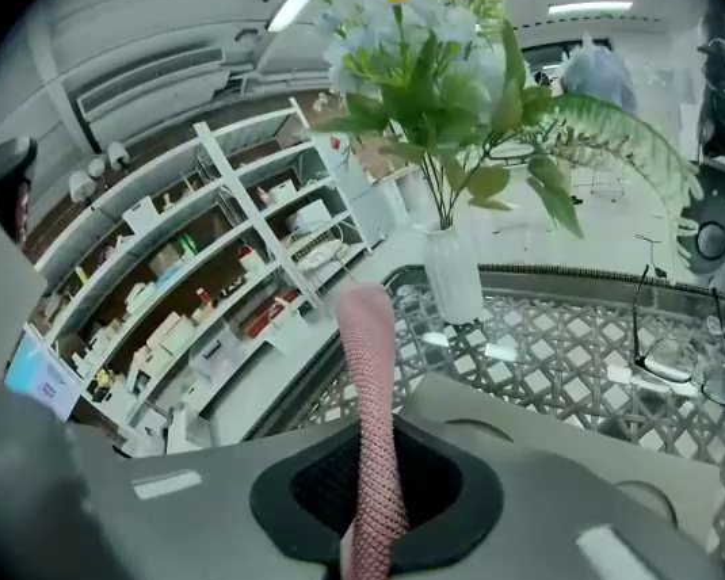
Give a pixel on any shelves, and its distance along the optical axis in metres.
<208, 278>, 1.9 meters
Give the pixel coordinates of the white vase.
<454, 273>
